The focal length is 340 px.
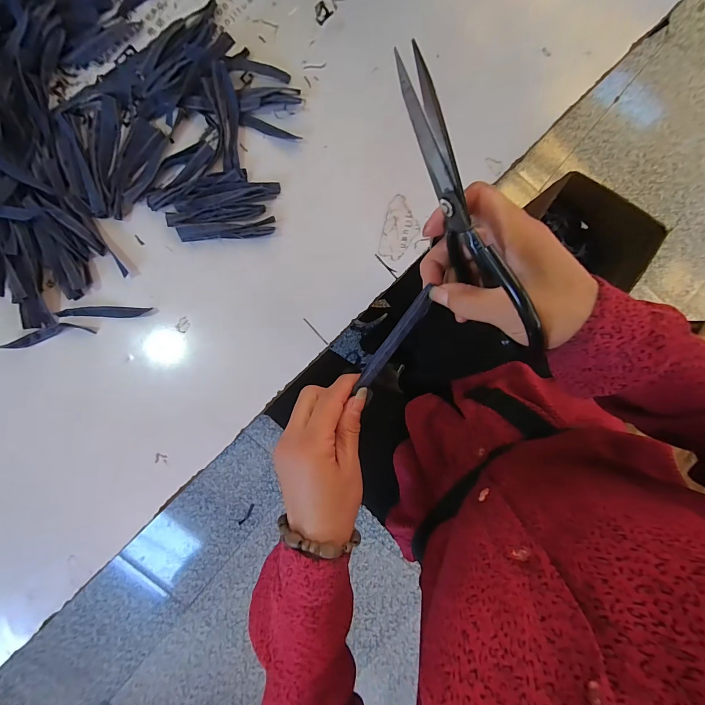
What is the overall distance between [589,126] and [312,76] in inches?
46.44

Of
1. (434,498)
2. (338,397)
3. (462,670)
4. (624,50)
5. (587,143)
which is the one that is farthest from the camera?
(587,143)

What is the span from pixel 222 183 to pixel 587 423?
0.479 metres

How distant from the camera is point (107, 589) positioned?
1157 millimetres

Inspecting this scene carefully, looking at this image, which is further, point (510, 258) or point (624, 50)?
point (624, 50)

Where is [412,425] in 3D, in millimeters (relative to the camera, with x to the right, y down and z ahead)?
(88, 108, 498)

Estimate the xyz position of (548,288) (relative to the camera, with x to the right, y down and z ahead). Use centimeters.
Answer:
(11.7, -3.8, 20.1)

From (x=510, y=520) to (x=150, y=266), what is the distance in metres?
0.378

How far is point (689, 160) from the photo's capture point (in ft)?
3.515

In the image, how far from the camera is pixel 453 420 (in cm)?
46.1

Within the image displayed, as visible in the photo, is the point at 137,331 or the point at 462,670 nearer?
the point at 462,670

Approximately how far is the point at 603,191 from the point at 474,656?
102.1 cm

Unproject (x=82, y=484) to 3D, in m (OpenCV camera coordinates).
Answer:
(-0.273, 0.134, 0.342)

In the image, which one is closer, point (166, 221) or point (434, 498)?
point (166, 221)

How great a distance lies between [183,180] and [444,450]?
41.0 centimetres

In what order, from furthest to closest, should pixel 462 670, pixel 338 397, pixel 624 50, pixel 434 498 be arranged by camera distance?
pixel 434 498 > pixel 624 50 > pixel 338 397 > pixel 462 670

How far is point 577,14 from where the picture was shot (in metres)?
0.302

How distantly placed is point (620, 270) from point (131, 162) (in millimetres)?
1041

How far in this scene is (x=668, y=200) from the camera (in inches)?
42.30

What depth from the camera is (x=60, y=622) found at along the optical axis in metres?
1.161

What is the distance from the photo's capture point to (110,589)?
1158mm

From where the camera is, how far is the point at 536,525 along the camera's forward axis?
0.243 metres

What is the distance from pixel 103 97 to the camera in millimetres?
302
